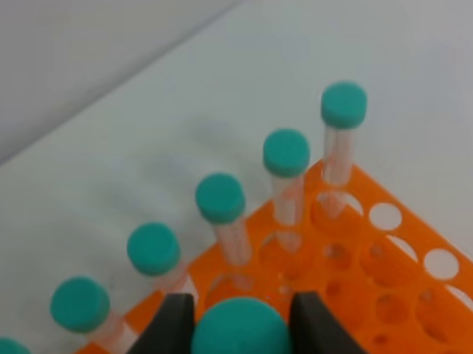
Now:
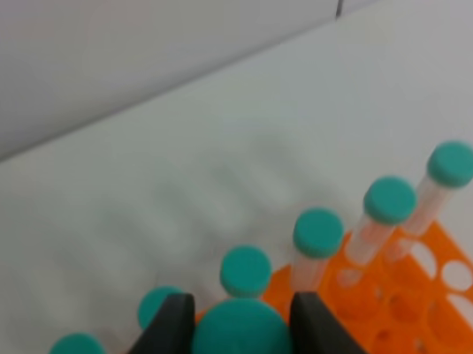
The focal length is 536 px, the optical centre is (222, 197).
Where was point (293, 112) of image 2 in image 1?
[224, 94]
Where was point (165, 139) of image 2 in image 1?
[102, 144]
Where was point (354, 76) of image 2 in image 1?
[279, 47]
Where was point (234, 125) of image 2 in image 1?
[168, 118]
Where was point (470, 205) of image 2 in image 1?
[404, 148]
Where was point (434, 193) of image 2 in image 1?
[334, 139]
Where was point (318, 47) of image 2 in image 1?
[240, 26]
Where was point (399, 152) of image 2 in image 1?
hidden
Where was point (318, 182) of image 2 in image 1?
[257, 157]
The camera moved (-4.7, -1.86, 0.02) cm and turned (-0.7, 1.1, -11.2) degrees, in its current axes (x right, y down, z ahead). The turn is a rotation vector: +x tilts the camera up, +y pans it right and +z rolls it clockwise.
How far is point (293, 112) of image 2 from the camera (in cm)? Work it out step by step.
In image 1: (224, 94)
Lens distortion: small
Without the rotation = (224, 94) rotated by (0.7, -1.1, 11.2) degrees = (234, 89)
Disparity in x = 234 − 293 = -59 px
Pixels from centre = 234 − 222 = 12 px
Depth = (focal length × move right − pixels from centre × move ahead) / disparity = (536 × (-4.7) − 12 × 0.02) / (-59) = (-2519.2 − 0.24) / (-59) = -2519.44 / (-59) = 42.7 cm
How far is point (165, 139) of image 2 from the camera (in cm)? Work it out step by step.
In image 1: (102, 144)
Lens distortion: small
Without the rotation = (102, 144) rotated by (0.7, -1.1, 11.2) degrees = (104, 114)
Disparity in x = 104 − 165 = -61 px
Pixels from centre = 104 − 222 = -118 px
Depth = (focal length × move right − pixels from centre × move ahead) / disparity = (536 × (-4.7) − (-118) × 0.02) / (-61) = (-2519.2 − (-2.36)) / (-61) = -2516.84 / (-61) = 41.3 cm
